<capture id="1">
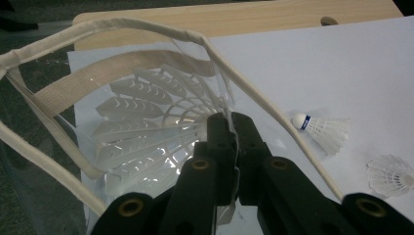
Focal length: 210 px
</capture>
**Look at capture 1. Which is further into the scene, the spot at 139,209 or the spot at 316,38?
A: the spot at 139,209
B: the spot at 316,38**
B

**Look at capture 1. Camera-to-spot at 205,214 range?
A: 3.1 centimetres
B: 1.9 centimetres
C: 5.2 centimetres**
C

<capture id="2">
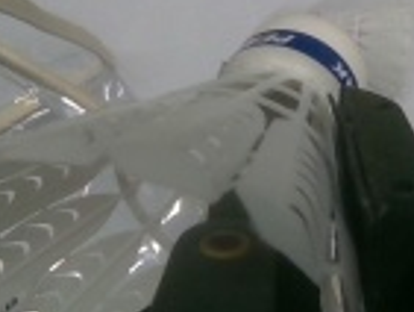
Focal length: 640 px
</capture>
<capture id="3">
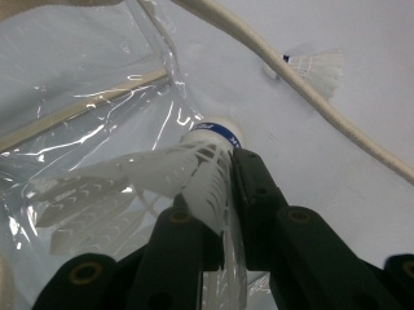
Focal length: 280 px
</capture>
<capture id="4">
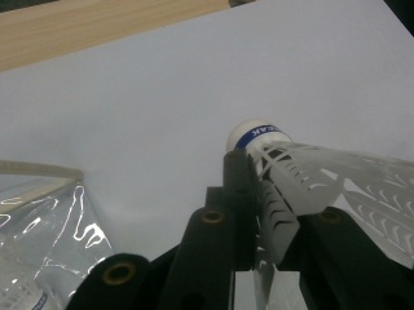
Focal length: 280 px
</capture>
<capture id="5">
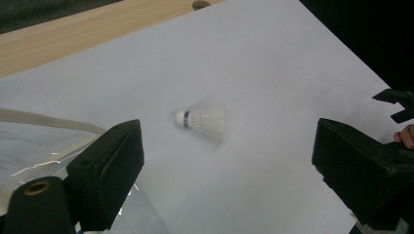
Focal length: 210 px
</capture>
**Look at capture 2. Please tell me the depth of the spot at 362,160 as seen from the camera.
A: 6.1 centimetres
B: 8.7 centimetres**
B

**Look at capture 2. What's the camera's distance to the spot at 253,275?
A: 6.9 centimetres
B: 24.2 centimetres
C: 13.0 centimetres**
A

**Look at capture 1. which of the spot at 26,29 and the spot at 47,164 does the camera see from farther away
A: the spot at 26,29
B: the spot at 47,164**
A

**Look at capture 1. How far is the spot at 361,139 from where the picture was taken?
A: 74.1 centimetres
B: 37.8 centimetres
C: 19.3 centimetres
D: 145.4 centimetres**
B

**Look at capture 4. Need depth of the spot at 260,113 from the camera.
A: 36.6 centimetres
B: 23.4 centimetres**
A

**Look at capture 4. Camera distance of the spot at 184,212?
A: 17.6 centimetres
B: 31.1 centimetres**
B

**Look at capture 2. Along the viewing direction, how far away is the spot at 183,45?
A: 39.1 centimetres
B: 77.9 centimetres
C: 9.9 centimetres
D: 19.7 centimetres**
A

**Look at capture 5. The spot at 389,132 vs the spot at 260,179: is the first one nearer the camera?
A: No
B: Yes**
A

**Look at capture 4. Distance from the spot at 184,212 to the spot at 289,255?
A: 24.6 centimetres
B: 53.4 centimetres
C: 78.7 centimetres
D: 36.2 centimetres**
A

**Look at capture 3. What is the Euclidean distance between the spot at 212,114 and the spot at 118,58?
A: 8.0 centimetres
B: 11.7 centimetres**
B

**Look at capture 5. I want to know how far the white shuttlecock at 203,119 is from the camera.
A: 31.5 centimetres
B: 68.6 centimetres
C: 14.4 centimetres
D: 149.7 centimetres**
A

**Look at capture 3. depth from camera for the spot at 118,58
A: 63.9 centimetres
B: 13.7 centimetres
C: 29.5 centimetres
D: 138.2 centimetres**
C

